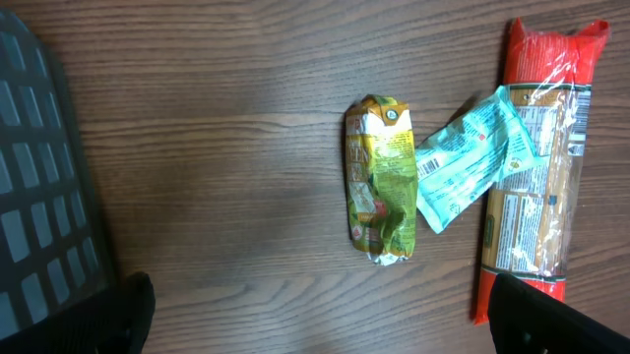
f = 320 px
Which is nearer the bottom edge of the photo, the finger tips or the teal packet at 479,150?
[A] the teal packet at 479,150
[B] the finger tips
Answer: [B] the finger tips
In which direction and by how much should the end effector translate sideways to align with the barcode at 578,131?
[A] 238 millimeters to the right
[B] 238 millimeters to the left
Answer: [A] 238 millimeters to the right
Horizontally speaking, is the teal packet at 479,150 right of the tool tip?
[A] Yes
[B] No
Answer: [A] Yes
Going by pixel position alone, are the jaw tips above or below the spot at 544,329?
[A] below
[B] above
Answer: [B] above
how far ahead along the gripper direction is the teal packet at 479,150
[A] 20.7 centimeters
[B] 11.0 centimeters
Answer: [A] 20.7 centimeters
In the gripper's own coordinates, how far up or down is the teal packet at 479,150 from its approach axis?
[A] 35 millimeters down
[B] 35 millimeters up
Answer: [A] 35 millimeters down
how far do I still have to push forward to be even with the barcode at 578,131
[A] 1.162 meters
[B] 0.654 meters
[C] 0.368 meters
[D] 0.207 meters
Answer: [D] 0.207 meters
